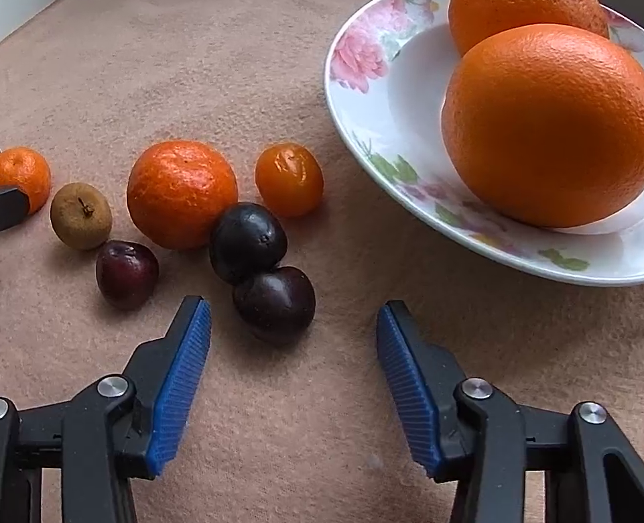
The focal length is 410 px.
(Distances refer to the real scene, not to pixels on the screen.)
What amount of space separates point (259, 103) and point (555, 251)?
0.143m

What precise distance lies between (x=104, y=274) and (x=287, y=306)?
0.068 meters

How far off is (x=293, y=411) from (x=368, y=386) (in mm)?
23

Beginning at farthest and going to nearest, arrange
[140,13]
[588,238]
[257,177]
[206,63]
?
1. [140,13]
2. [206,63]
3. [257,177]
4. [588,238]

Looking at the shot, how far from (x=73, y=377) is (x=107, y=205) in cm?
7.1

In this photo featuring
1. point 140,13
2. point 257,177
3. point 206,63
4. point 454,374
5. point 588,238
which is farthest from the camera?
point 140,13

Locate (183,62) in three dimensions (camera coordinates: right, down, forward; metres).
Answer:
(-0.080, -0.114, 0.209)

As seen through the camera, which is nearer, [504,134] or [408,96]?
[504,134]

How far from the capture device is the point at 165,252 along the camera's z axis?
0.489 ft

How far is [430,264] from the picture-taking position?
13.5cm

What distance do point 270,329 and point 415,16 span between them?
158mm

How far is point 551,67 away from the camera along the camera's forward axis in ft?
0.283

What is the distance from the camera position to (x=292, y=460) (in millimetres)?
107

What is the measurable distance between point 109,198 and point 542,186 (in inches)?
6.72

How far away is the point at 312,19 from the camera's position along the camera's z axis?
8.52 inches

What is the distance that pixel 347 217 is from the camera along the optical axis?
14.8 centimetres

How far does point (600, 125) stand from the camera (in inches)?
3.28

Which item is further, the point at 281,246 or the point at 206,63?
the point at 206,63

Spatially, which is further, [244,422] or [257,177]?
[257,177]

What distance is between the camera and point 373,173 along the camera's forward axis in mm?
115

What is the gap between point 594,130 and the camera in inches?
3.32

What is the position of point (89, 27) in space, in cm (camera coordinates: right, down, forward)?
(-19.6, -19.3, 26.7)

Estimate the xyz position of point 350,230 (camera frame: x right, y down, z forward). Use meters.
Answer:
(0.010, -0.011, 0.145)
